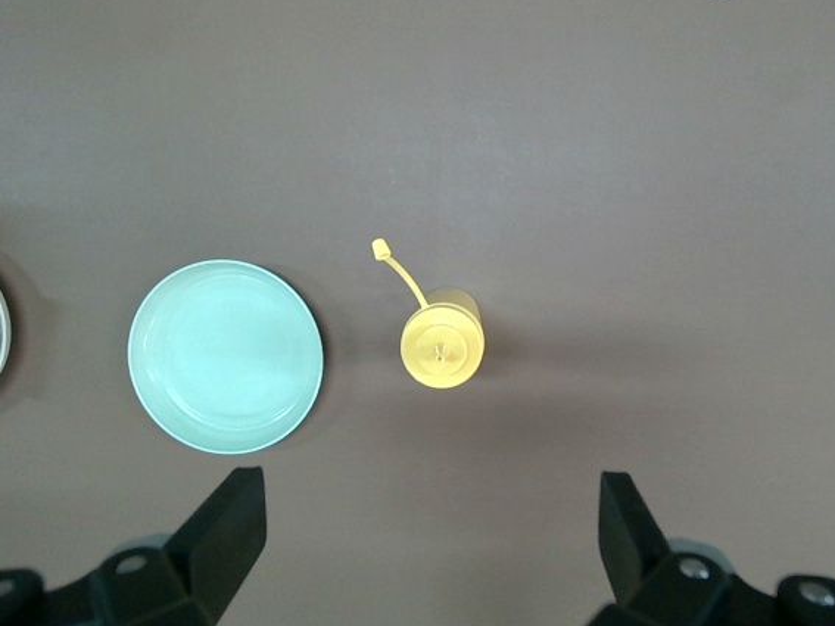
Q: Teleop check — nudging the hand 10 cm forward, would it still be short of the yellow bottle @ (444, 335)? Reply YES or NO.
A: YES
